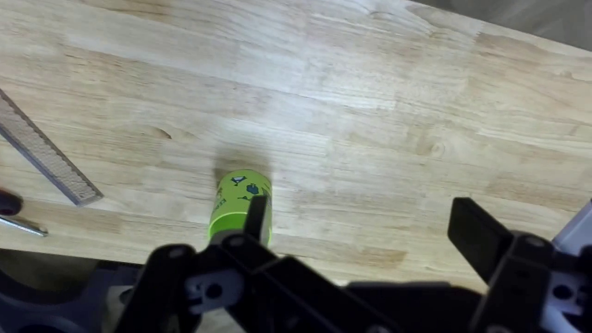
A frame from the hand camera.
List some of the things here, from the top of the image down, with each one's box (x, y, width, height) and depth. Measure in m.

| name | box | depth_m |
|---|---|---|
| metal grater | [0, 89, 103, 117] | 0.448 |
| green cup | [209, 169, 63, 77] | 0.465 |
| screwdriver | [0, 190, 48, 47] | 0.502 |

